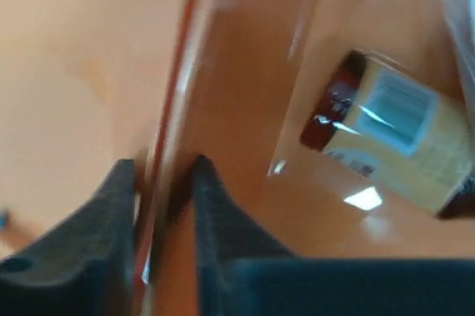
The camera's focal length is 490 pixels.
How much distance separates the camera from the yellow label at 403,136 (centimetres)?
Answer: 16.2
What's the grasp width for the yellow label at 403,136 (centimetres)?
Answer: 4.5
